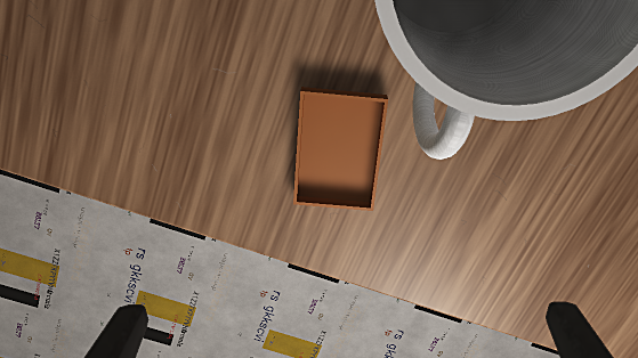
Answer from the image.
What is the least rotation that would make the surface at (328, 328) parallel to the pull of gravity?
Roughly 90°
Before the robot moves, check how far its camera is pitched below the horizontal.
Roughly 67°
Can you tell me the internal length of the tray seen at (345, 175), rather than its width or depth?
Roughly 61 millimeters
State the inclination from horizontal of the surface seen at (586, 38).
Roughly 87°
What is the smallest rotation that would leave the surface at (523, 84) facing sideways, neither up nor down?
Roughly 3°
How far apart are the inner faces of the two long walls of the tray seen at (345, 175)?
Roughly 42 millimeters
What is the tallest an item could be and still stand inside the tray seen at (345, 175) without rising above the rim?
Roughly 8 millimeters
